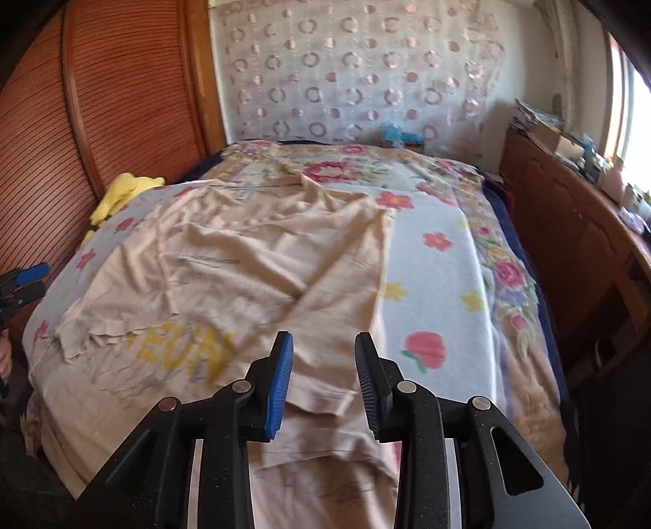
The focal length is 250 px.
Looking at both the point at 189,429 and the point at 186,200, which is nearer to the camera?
the point at 189,429

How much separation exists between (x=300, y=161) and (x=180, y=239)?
0.992 metres

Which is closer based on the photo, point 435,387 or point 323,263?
point 435,387

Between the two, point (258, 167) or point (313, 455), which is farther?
point (258, 167)

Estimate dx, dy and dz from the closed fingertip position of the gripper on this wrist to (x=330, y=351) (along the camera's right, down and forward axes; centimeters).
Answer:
(0.3, 1.5, 3.9)

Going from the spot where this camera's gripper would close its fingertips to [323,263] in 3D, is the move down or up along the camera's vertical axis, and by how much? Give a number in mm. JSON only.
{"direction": "up", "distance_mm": 49}

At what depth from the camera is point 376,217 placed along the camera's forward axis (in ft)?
0.899

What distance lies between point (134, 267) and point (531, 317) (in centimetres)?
80.1

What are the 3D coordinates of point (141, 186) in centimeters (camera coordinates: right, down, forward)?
(-54.8, -27.3, 56.8)

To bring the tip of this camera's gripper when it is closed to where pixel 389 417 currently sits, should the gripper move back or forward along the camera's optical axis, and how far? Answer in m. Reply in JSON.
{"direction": "back", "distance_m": 0.063}

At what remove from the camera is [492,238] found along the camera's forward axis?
26.92 inches

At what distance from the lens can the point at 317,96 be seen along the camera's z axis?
1598mm

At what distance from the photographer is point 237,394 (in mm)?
71

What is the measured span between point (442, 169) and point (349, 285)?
1.137 metres

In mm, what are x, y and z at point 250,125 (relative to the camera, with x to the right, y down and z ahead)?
(-657, -1363, 1889)

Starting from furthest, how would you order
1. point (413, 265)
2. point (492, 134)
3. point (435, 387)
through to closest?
point (492, 134) → point (413, 265) → point (435, 387)

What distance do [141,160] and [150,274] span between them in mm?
979

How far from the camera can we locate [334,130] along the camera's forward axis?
1.778m

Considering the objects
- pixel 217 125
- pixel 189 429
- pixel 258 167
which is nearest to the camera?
pixel 189 429

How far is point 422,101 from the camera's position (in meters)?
1.424

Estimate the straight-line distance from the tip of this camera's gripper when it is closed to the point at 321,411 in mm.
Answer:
48

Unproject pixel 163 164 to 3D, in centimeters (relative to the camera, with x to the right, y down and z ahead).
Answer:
(-78.0, -54.7, 94.5)

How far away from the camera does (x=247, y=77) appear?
154.1 cm

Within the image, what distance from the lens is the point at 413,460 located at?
46mm

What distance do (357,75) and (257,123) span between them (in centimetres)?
96.0

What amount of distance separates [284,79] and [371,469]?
223.3 centimetres

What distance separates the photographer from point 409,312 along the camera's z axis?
197 millimetres
